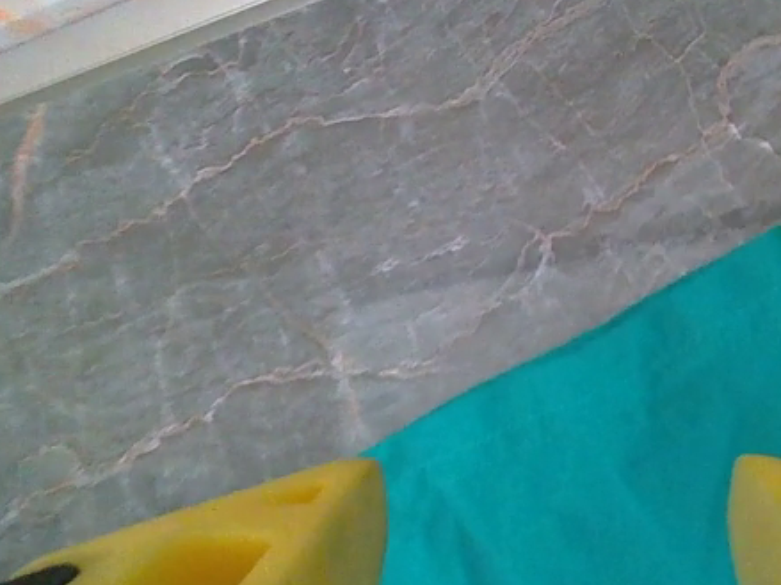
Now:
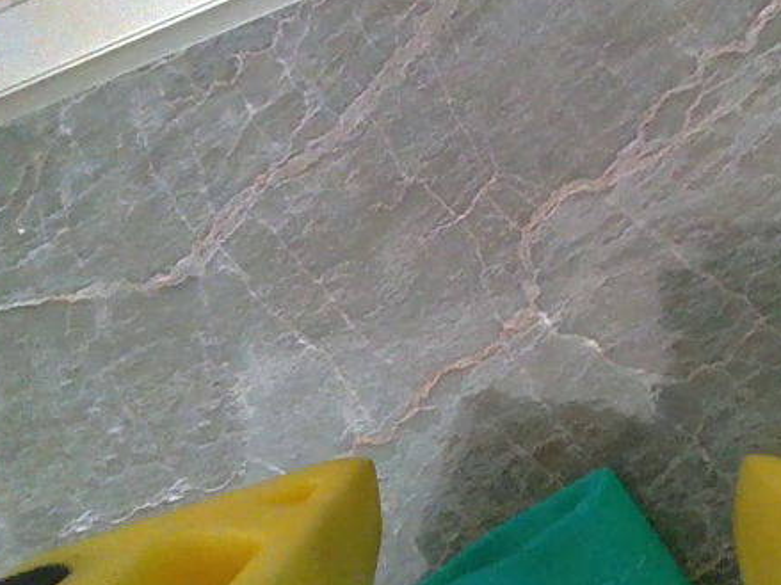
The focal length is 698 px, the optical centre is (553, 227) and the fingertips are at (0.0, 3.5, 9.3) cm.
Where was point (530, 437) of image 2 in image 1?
[717, 206]
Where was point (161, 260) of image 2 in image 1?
[452, 89]
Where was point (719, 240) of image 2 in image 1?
out of view
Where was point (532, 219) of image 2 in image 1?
[728, 62]
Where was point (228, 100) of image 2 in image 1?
out of view
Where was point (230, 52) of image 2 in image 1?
out of view
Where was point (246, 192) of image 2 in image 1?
[518, 43]
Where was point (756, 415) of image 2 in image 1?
out of view
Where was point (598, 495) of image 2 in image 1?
[766, 238]
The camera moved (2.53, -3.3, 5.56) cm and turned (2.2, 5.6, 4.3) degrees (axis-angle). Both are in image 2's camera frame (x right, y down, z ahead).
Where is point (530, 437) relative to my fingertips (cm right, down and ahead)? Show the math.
Match in image 1: (717, 206)
Lens distortion: small
Without the rotation = (717, 206) rotated by (-2.2, -5.6, -4.3) degrees = (645, 223)
Shift in y = 223 - 437 = -214 px
Pixels from centre = 223 - 227 = -4 px
Depth = (focal length × move down - pixels from centre × move ahead) / shift = (698 × (-3.3) - (-4) × 5.56) / (-214) = (-2303.4 - (-22.24)) / (-214) = -2281.16 / (-214) = 10.7 cm
Right of the camera = (x - centre x) × depth / focal length = (530 - 553) × 10.7 / 698 = -0.4 cm
Down from the camera = (y - centre y) × depth / focal length = (437 - 227) × 10.7 / 698 = 3.2 cm
From the fingertips = (right, down, depth) - fingertips = (-0.4, 3.2, 10.7) - (0.0, 3.5, 9.3) = (-0.4, -0.3, 1.4) cm
Is that point where the fingertips would close? maybe
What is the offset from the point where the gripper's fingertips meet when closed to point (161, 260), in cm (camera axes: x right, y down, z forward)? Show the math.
Match in image 1: (452, 89)
Lens distortion: small
Without the rotation = (452, 89) rotated by (-2.2, -5.6, -4.3) degrees = (373, 125)
Shift in x = 373 - 161 = 212 px
Pixels from centre = 373 - 553 = -180 px
Depth = (focal length × move right - pixels from centre × move ahead) / shift = (698 × 2.53 - (-180) × 5.56) / 212 = (1765.94 - (-1000.8)) / 212 = 2766.74 / 212 = 13.1 cm
Right of the camera = (x - centre x) × depth / focal length = (161 - 553) × 13.1 / 698 = -7.4 cm
Down from the camera = (y - centre y) × depth / focal length = (260 - 227) × 13.1 / 698 = 0.6 cm
From the fingertips = (right, down, depth) - fingertips = (-7.4, 0.6, 13.1) - (0.0, 3.5, 9.3) = (-7.4, -2.9, 3.8) cm
Is that point where the fingertips would close? no
